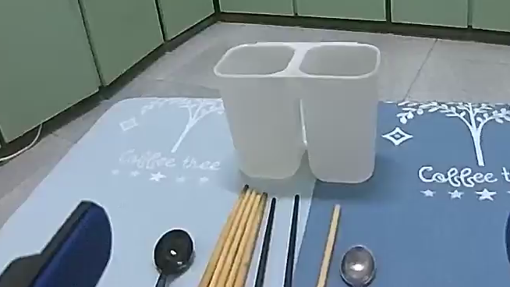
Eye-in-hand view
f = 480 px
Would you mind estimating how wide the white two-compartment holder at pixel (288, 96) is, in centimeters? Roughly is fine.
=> ~14 centimeters
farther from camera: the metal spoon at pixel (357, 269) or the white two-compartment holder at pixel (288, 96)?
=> the white two-compartment holder
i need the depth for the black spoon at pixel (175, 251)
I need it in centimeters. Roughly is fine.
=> ~38 centimeters
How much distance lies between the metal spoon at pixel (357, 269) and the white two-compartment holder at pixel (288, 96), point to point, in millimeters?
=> ~166 millimeters
